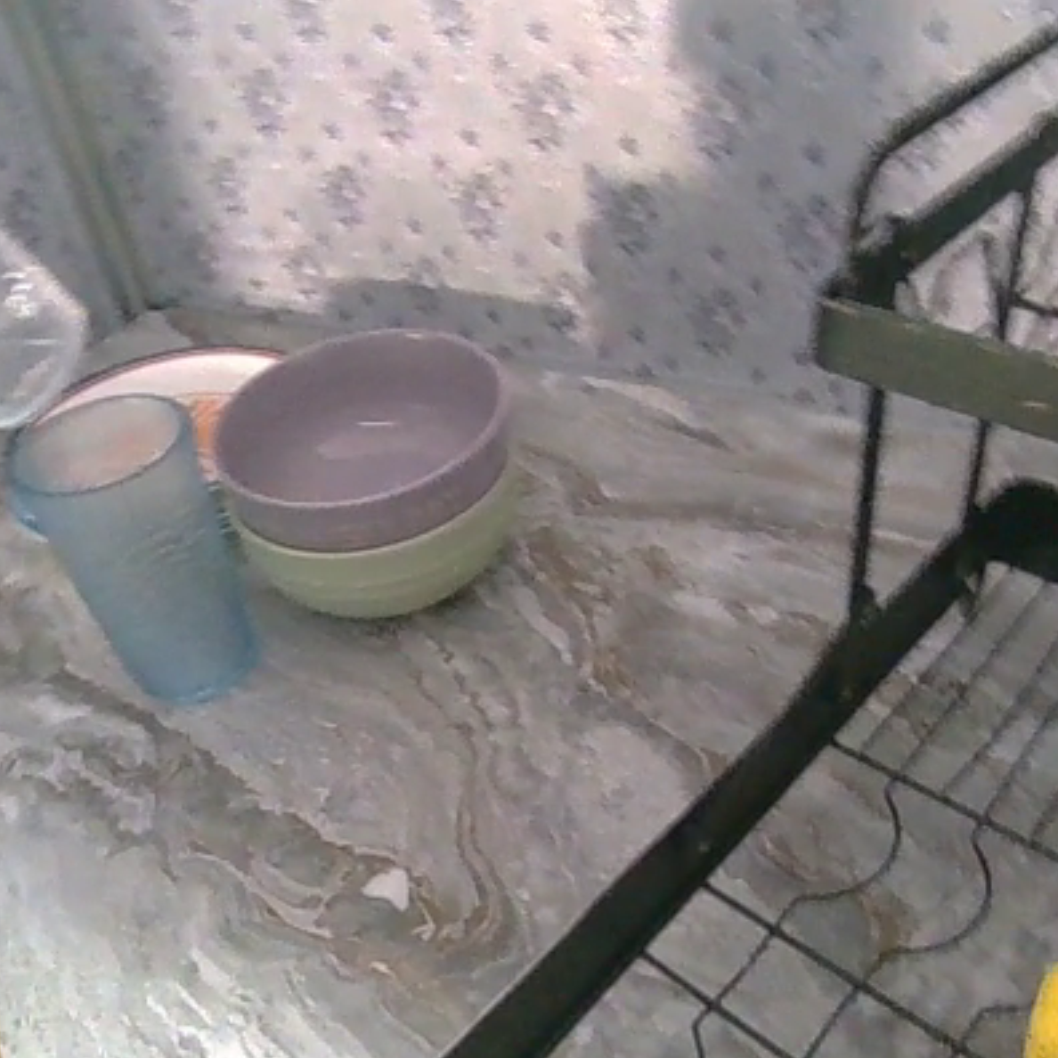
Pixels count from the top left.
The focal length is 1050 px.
> After a left-right mirror of this image, would the part of the lavender bowl located at (364, 442) sit in the right or left half?
right
> A vertical line starts at the photo's centre and slides sideways. To reach a side edge without ever crossing the blue cup located at (108, 482), which way should it slide, left or right?
right
